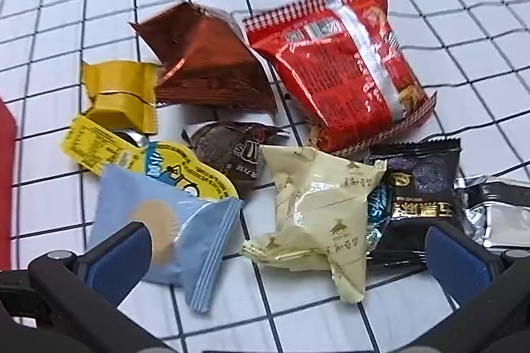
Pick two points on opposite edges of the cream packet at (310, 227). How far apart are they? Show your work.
Real size ≈ 6.0 cm
Endpoints: (303, 270), (325, 153)
Size in the image = √((325 − 303)² + (270 − 153)²) = 119 px
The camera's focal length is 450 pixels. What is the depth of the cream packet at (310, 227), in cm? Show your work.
Distance = focal length × real size / size in the image = 450 × 6.0 / 119 = 22.7 cm
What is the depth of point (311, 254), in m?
0.209
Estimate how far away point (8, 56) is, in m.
0.325
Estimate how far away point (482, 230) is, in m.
0.228
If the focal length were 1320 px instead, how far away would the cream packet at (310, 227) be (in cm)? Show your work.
Distance = focal length × real size / size in the image = 1320 × 6.0 / 119 = 66.6 cm
